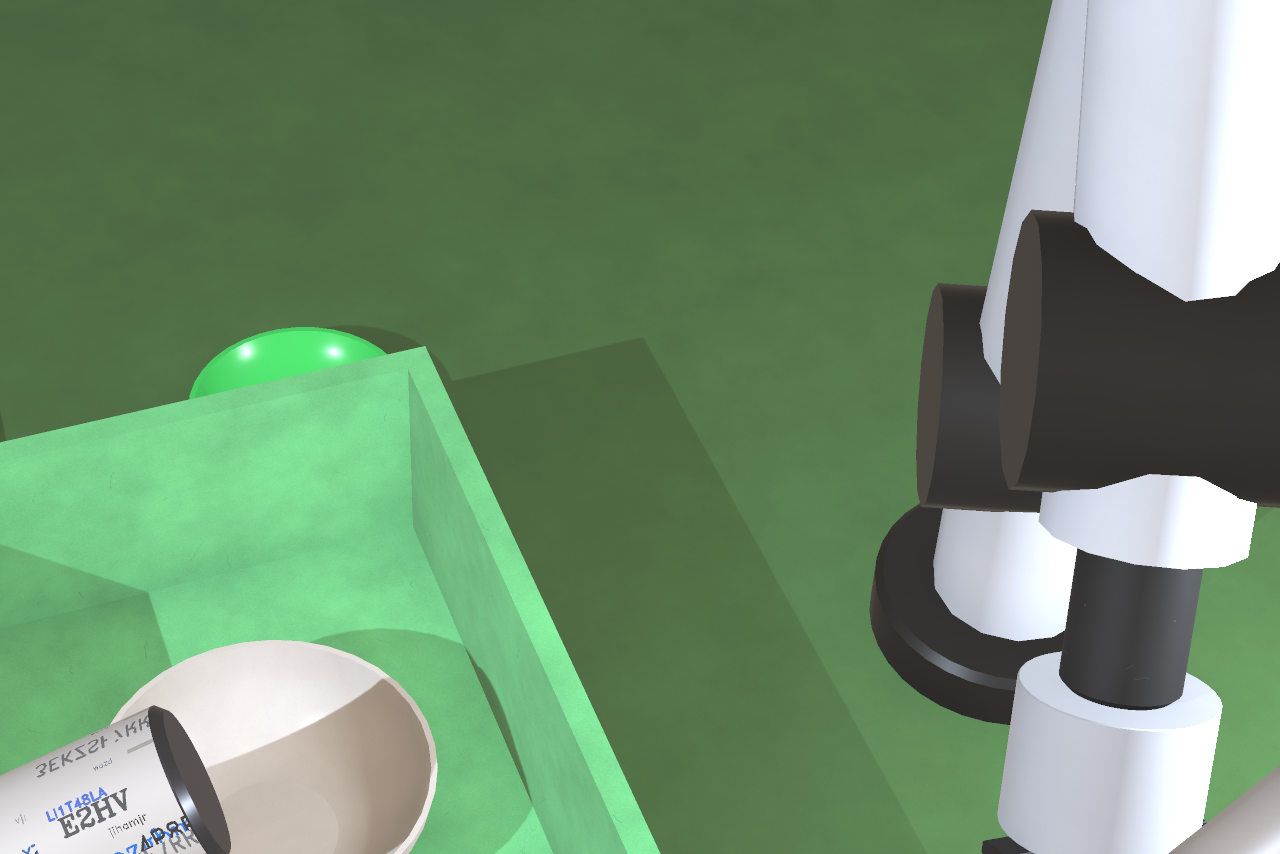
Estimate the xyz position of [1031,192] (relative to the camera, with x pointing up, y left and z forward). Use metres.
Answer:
(0.099, -0.165, 1.087)

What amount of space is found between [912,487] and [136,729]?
1.663 ft

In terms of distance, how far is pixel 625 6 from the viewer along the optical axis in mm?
1723

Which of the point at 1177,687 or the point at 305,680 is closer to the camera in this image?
the point at 1177,687

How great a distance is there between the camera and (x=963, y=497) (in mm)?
1215

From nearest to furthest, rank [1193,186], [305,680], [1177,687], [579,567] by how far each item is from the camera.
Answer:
1. [1193,186]
2. [1177,687]
3. [305,680]
4. [579,567]

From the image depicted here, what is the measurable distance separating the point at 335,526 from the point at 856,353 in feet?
1.081

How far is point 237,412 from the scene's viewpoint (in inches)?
50.22

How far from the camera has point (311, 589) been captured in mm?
1346

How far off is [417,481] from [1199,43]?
0.551 meters

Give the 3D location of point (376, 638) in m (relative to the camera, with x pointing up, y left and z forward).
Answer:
(-0.108, 0.135, 1.325)

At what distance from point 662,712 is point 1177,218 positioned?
0.464 metres

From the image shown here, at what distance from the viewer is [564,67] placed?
5.490 ft

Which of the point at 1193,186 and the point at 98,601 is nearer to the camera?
the point at 1193,186

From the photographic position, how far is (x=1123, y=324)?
941mm

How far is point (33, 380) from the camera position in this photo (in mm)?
1451

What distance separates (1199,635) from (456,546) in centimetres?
39.3

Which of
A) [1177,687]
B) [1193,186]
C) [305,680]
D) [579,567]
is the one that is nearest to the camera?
[1193,186]

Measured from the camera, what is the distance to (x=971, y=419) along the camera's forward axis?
1.187 m

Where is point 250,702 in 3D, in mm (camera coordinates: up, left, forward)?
(-134, 190, 1261)

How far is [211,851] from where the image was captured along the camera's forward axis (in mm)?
1072

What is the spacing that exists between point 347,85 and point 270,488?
414mm

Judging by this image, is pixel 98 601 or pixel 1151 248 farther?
pixel 98 601
